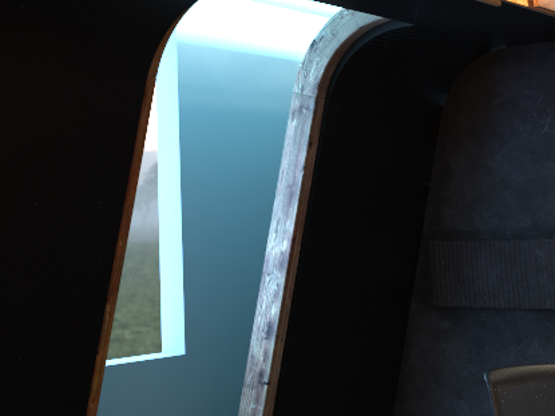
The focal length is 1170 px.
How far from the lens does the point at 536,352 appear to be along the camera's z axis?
852cm

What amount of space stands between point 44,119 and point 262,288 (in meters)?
2.53

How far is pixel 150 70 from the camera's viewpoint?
6.17 m

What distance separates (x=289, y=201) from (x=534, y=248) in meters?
1.87

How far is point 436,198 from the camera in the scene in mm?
8896

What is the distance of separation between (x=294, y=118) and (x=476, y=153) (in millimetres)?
1717

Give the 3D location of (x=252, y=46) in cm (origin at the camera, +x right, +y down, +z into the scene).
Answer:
(-18, -121, 900)

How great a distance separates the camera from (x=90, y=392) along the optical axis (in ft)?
20.8

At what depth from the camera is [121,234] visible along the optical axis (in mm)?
6286

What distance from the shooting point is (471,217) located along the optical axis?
8.75 meters

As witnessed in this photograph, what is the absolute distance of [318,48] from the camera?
7477mm

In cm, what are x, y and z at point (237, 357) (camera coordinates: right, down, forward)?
(-30, 101, 869)

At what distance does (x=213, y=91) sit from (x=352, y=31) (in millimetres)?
1568

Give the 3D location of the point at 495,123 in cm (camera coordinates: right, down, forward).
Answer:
(153, -61, 862)

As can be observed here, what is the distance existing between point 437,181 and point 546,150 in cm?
84

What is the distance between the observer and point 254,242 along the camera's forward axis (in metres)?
8.92

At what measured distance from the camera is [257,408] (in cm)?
778

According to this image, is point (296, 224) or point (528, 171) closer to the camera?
point (296, 224)

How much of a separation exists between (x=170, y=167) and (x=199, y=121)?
1.35 ft

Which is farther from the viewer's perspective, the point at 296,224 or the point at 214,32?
the point at 214,32

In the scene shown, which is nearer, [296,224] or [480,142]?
[296,224]
